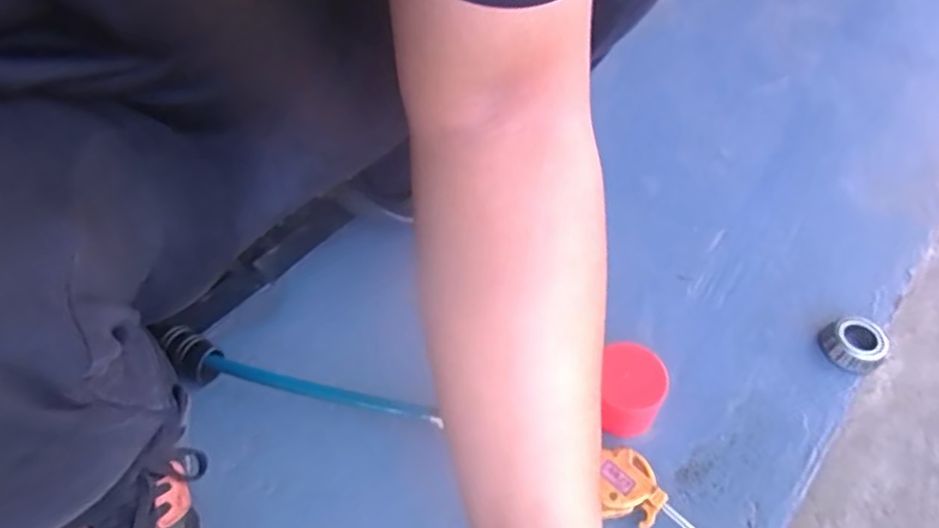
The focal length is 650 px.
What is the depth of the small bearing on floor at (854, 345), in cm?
61.7
